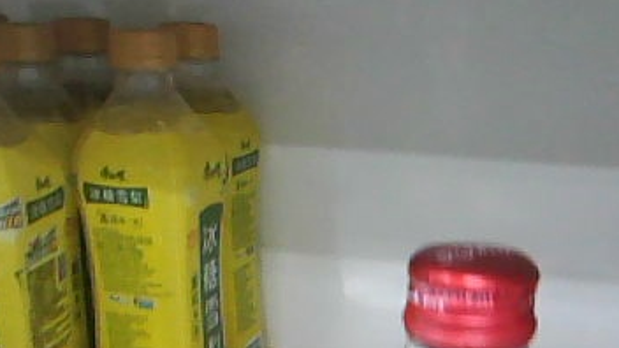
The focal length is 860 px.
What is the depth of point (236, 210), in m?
0.468
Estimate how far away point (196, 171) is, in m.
0.398
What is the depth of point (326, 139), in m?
0.486
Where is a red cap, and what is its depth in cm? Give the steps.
Location: (468, 308)
Edges: (408, 295), (534, 304)
Apparent size = √((534 − 408)² + (304 − 295)²) = 126 px
Actual size ≈ 2.6 cm
Depth = focal length × actual size ÷ apparent size = 860 × 2.6 ÷ 126 = 17.7 cm
